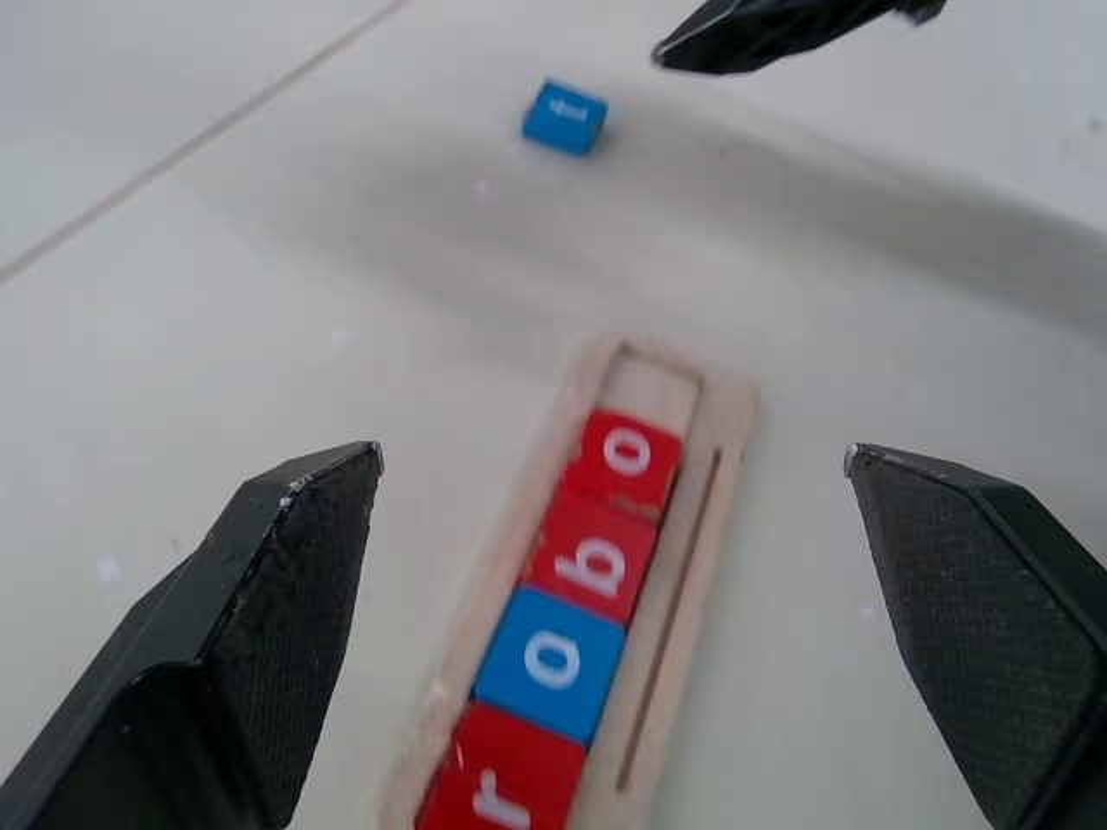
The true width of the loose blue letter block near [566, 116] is 3 cm.
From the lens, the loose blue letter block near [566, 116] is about 27 cm away.
